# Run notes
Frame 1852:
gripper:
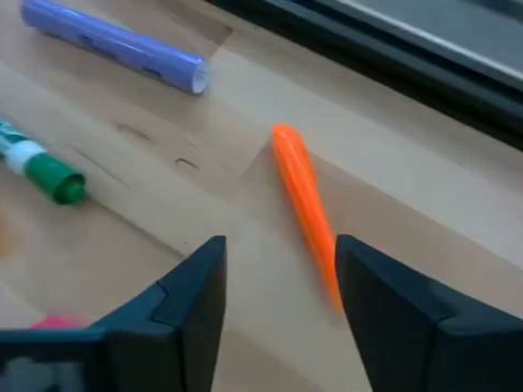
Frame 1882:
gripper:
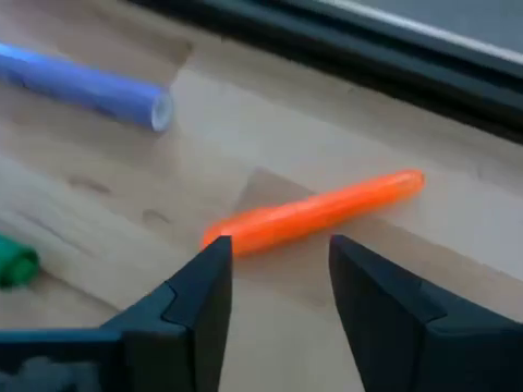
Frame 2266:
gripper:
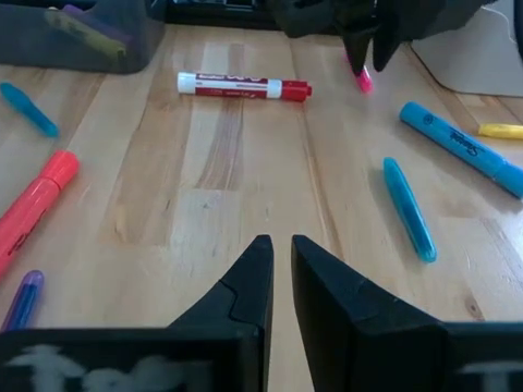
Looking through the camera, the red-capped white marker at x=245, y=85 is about 0.315 m away.
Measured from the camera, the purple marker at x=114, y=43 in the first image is 0.184 m away.
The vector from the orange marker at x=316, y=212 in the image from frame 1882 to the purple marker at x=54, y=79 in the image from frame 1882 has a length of 0.127 m.
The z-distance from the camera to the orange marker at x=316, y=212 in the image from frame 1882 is 0.138 m.
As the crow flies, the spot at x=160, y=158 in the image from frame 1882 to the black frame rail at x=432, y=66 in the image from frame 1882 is 0.123 m.
